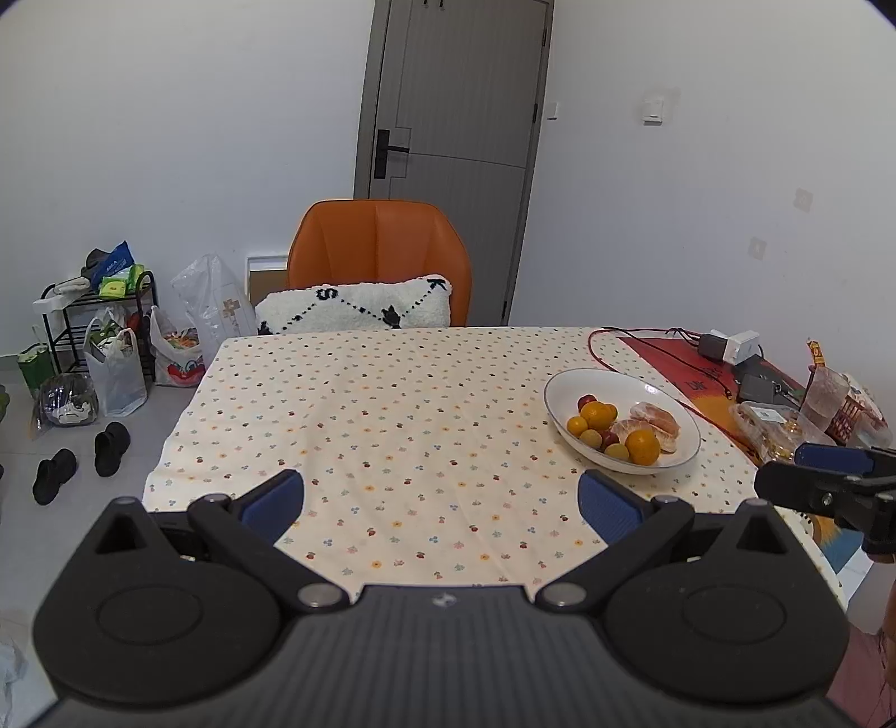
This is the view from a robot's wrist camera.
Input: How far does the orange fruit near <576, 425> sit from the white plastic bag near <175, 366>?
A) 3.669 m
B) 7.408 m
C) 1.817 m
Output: C
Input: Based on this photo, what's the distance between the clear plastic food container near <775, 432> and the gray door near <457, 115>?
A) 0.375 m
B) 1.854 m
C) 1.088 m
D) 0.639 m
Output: B
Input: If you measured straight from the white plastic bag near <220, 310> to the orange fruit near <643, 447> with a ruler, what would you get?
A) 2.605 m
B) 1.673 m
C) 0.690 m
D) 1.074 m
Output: B
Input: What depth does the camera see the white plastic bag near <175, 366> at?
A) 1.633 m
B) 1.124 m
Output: A
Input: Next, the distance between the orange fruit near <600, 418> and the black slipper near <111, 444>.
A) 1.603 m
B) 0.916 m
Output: A
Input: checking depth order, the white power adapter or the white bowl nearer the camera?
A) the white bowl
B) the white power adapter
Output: A
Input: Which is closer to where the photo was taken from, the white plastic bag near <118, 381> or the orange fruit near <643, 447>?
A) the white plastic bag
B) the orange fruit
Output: B
